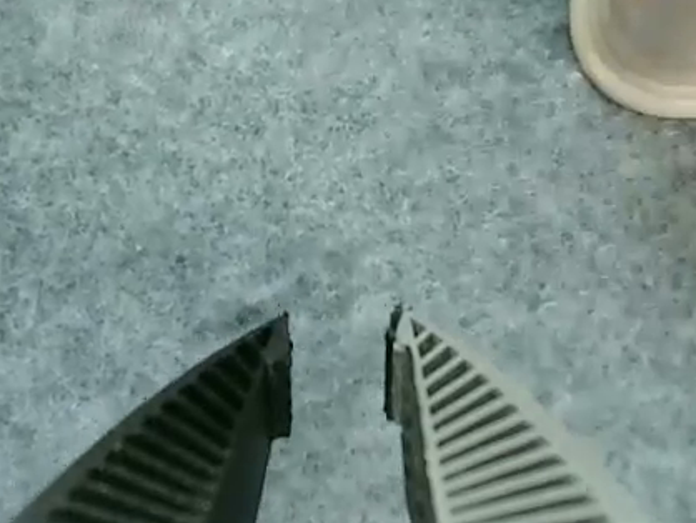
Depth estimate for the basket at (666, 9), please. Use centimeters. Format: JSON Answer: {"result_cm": 10.0}
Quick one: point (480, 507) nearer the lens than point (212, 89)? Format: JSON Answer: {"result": true}
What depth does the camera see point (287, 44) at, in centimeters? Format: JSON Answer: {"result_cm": 14.6}
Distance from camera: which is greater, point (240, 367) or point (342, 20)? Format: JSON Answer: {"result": "point (342, 20)"}
